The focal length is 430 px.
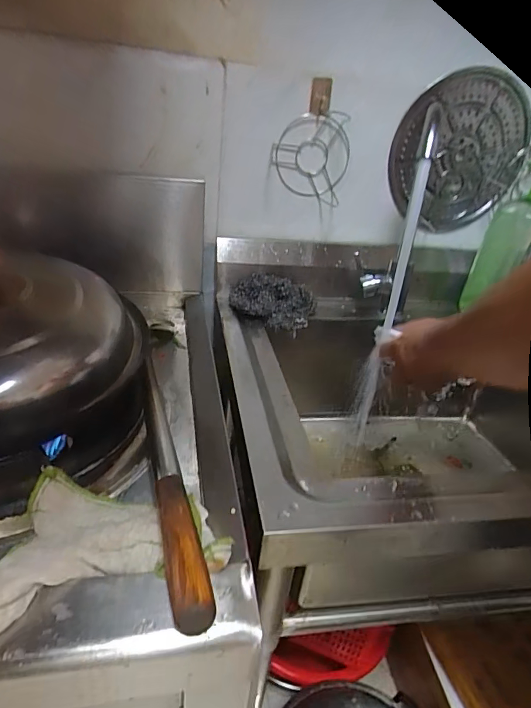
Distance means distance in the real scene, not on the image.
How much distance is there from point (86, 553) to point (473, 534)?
34.1cm

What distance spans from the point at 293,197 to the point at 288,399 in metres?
0.44

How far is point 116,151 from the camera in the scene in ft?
2.72

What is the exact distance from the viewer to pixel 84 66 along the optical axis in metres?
0.68

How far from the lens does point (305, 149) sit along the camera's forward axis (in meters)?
0.76

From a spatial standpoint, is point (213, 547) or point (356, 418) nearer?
point (213, 547)

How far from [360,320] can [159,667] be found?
2.159ft

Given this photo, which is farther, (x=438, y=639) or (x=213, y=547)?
(x=438, y=639)

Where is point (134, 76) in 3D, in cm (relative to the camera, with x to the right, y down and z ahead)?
(-21.6, -45.8, 71.7)

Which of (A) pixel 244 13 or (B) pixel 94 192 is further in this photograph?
(B) pixel 94 192

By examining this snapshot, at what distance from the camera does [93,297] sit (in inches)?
19.46

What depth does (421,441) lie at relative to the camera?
91.1 cm

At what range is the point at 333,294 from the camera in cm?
87.3

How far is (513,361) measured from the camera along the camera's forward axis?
35.0cm

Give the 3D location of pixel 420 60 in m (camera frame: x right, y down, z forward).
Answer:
(0.246, -0.465, 0.701)

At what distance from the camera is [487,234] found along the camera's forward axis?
83.6cm

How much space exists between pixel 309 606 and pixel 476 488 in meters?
0.27

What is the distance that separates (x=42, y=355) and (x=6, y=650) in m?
0.23

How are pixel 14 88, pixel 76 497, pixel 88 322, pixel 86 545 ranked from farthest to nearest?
1. pixel 14 88
2. pixel 88 322
3. pixel 76 497
4. pixel 86 545

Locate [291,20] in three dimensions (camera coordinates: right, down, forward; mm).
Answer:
(34, -442, 583)

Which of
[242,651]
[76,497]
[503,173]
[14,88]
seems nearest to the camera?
[242,651]

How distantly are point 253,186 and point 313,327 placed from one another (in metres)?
0.29

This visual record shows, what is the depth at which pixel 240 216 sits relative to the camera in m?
0.84
